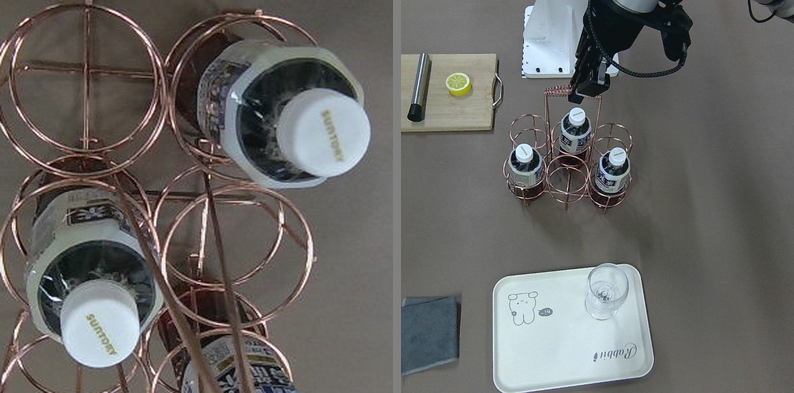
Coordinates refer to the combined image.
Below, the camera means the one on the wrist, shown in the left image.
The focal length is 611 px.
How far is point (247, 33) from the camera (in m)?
0.409
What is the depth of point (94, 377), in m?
0.496
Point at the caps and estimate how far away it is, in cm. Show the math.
Pixel: (322, 132)
Opposite edges: (282, 112), (364, 153)
Size in pixels = sqrt((364 - 282)^2 + (153 - 112)^2) = 92 px
Actual size ≈ 3.7 cm
Depth = focal length * actual size / size in pixels = 611 * 3.7 / 92 = 24.6 cm
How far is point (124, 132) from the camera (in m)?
0.425
